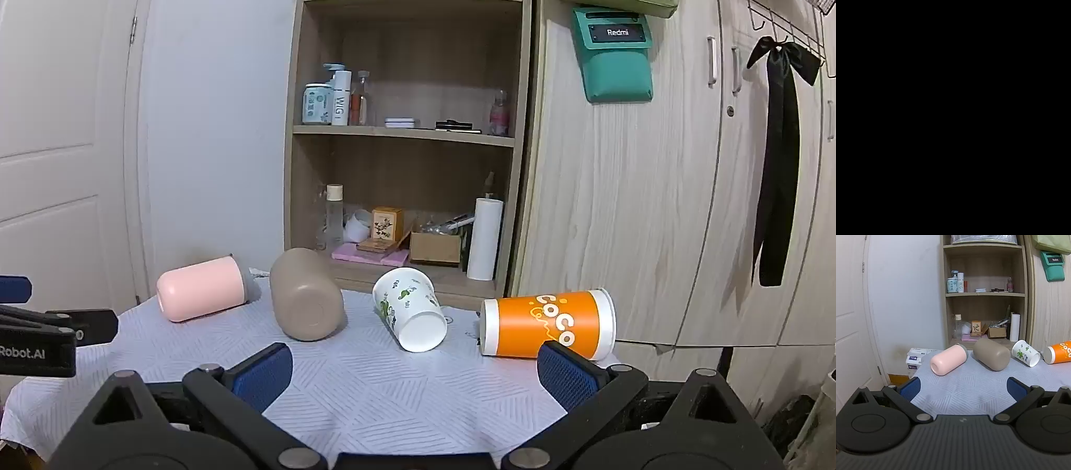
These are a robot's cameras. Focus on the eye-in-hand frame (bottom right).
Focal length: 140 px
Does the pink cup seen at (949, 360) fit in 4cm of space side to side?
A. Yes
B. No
B. No
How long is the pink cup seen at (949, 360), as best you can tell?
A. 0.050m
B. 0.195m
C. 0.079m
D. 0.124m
D. 0.124m
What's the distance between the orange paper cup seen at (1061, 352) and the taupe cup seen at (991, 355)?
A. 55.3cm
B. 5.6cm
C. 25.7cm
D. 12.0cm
C. 25.7cm
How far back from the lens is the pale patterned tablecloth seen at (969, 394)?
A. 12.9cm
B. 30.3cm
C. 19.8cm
B. 30.3cm
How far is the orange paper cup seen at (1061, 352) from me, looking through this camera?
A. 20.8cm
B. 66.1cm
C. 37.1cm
C. 37.1cm
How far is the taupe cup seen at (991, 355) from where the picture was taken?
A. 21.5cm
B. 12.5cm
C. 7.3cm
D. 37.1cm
D. 37.1cm
